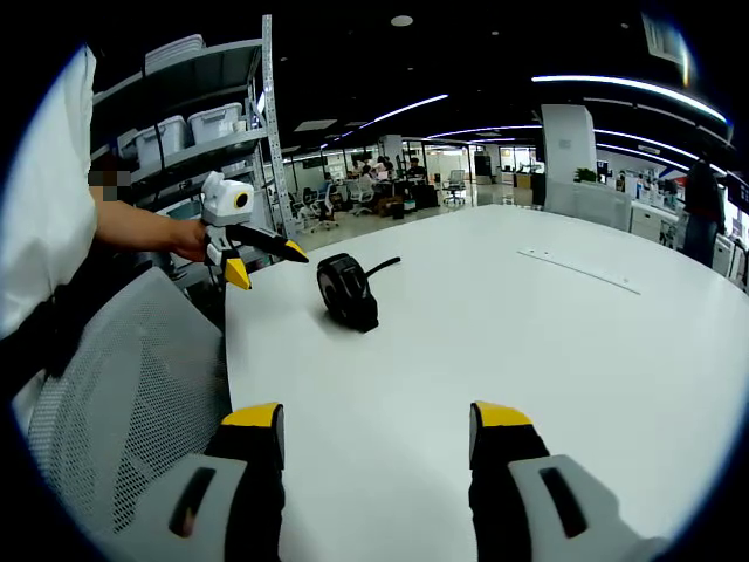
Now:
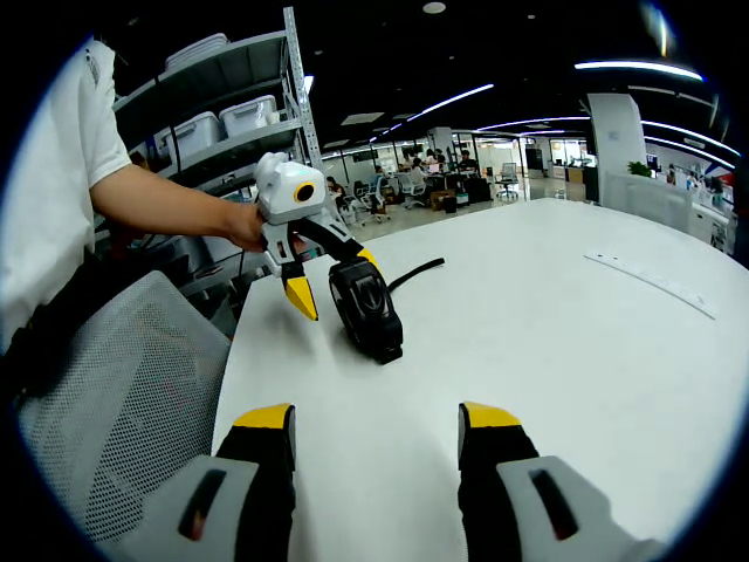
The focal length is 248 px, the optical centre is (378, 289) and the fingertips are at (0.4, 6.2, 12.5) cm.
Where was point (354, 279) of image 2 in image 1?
[342, 268]
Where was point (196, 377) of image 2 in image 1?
[199, 364]
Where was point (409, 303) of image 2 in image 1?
[376, 293]
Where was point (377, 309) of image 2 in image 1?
[360, 291]
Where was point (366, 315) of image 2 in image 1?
[353, 295]
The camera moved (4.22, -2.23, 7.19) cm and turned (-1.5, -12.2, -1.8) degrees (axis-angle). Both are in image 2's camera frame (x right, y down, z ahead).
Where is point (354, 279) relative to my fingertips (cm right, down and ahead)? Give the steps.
In image 1: (342, 268)
Lens distortion: small
With the camera's turn undone = (342, 268) rotated by (1.5, 12.2, 1.8) degrees = (396, 261)
Parallax in x = 396 - 354 = 42 px
Pixels from centre = 396 - 378 = 18 px
Depth = (focal length * move right - pixels from centre * move ahead) / parallax = (248 * 4.22 - 18 * 7.19) / 42 = (1046.56 - 129.42) / 42 = 917.14 / 42 = 21.8 cm
Right of the camera = (x - centre x) * depth / focal length = (354 - 378) * 21.8 / 248 = -2.1 cm
Down from the camera = (y - centre y) * depth / focal length = (279 - 289) * 21.8 / 248 = -0.9 cm
From the fingertips = (right, down, depth) - fingertips = (-2.1, -0.9, 21.8) - (0.4, 6.2, 12.5) = (-2.5, -7.1, 9.3) cm
Between the fingers? no
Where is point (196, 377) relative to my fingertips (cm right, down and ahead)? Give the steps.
In image 1: (199, 364)
Lens distortion: too large to triangulate
Depth by eye: about 22.3 cm
Right of the camera: about -21.9 cm
Down from the camera: about 10.6 cm
From the fingertips = (right, down, depth) - fingertips = (-21.9, 10.6, 22.3) - (0.4, 6.2, 12.5) = (-22.3, 4.4, 9.8) cm
Between the fingers? no
